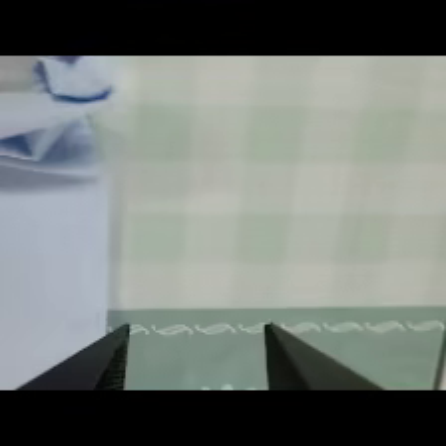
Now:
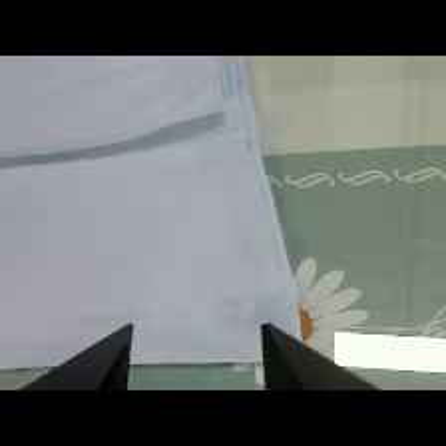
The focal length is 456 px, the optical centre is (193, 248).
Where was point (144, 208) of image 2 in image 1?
hidden
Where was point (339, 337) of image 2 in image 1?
out of view
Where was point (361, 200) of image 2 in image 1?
[307, 341]
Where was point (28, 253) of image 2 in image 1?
out of view
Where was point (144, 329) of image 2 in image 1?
out of view
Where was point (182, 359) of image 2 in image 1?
out of view
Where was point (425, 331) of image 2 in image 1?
out of view
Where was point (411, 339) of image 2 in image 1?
out of view
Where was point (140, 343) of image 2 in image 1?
out of view
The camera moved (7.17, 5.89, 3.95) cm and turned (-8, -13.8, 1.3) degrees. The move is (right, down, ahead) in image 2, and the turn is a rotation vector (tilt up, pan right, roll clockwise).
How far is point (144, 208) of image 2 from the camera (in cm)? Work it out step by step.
Same point in image 1: hidden, so can't triangulate
Estimated depth ≈ 35.3 cm
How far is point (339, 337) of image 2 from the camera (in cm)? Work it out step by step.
Same point in image 1: out of view, so can't triangulate
Estimated depth ≈ 37.3 cm
